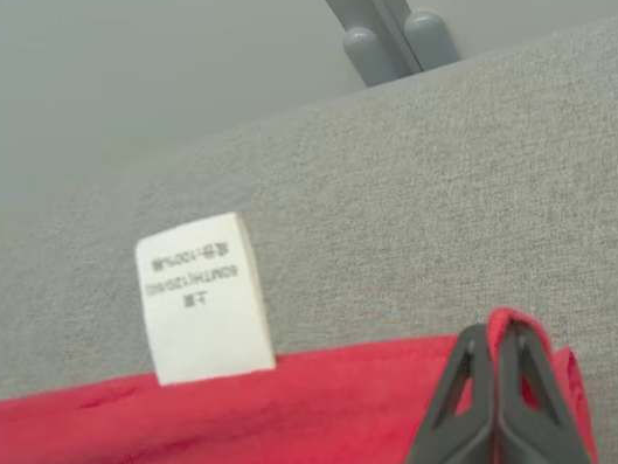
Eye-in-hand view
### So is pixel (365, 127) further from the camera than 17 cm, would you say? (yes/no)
Yes

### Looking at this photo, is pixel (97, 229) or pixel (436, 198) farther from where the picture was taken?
pixel (97, 229)

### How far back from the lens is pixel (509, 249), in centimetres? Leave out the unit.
19.0

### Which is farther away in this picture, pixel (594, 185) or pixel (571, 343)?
pixel (594, 185)

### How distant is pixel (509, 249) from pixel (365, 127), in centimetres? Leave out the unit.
11.9

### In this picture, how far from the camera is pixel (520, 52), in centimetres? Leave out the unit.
25.9

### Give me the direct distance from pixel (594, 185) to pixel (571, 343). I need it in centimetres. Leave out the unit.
6.2

